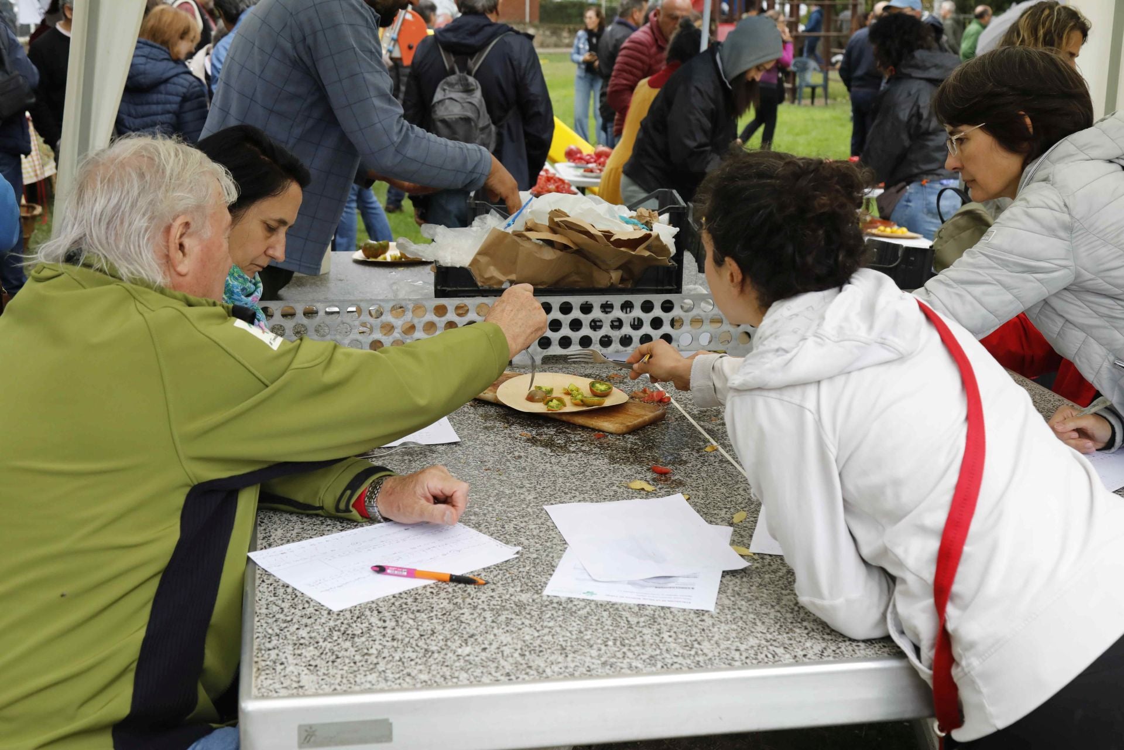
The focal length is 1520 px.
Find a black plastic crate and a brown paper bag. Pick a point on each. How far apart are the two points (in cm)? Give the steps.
Black plastic crate: pixel (640, 286), depth ≈ 299.7 cm
Brown paper bag: pixel (535, 264), depth ≈ 287.6 cm
Offset in the image plane ≈ 20.7 cm
Depth offset = 299.7 − 287.6 = 12.1 cm
Total distance = √(offset in the image plane² + depth offset²) = √(20.7² + 12.1²) = 24.0 cm
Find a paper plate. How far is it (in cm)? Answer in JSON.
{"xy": [559, 386], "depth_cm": 285.0}
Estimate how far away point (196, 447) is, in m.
2.13
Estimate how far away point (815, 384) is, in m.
2.07
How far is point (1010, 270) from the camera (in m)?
2.55
